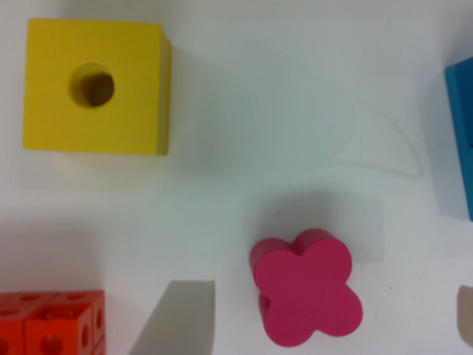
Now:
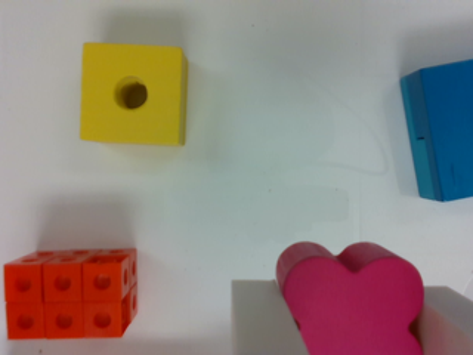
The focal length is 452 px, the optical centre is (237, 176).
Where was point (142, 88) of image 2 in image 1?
[109, 78]
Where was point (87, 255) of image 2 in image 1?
[37, 303]
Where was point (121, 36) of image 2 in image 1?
[84, 12]
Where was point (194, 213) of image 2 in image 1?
[180, 243]
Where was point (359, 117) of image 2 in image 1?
[393, 118]
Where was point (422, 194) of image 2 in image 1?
[471, 217]
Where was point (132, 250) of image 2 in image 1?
[98, 294]
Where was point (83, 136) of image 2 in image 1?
[27, 145]
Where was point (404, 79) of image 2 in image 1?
[451, 68]
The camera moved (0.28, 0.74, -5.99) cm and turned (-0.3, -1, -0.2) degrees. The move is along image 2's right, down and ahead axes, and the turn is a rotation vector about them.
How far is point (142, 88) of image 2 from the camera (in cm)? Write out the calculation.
Same point in image 1: (109, 78)
Lens distortion: small
Corrected for the turn = (109, 78) rotated by (0.3, 1, 0.2) degrees = (118, 76)
Disparity in x = 118 - 142 = -24 px
Pixels from centre = 118 - 237 = -119 px
Depth = (focal length * move right - pixels from centre * move ahead) / disparity = (452 * 0.28 - (-119) * (-5.99)) / (-24) = (126.56 - 712.81) / (-24) = -586.25 / (-24) = 24.4 cm
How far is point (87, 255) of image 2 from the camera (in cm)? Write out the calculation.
Same point in image 1: (37, 303)
Lens distortion: small
Corrected for the turn = (37, 303) rotated by (0.3, 1, 0.2) degrees = (46, 299)
Disparity in y = 299 - 255 = 44 px
Pixels from centre = 299 - 176 = 123 px
Depth = (focal length * move down - pixels from centre * move ahead) / disparity = (452 * 0.74 - 123 * (-5.99)) / 44 = (334.48 - (-736.77)) / 44 = 1071.25 / 44 = 24.3 cm
